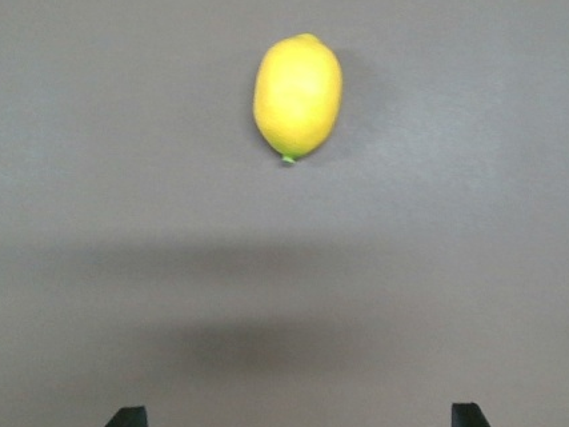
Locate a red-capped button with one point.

not in the image

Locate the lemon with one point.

297,95

